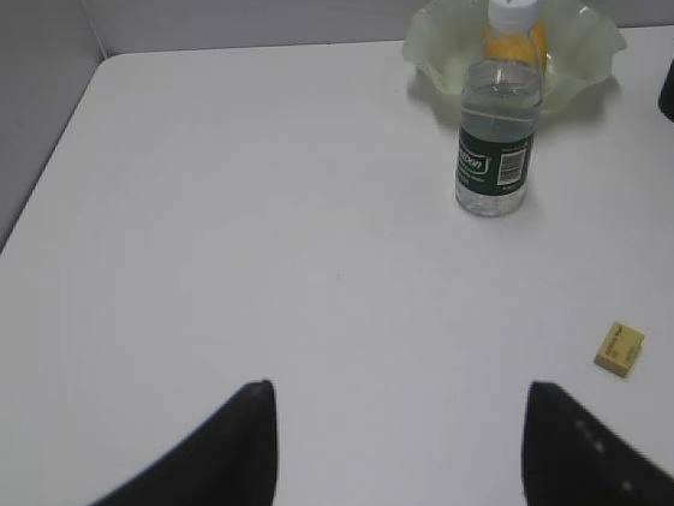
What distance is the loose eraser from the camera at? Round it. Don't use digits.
Thirty-nine centimetres.
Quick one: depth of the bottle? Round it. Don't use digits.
Forty-four centimetres.
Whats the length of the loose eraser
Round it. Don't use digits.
Three centimetres.
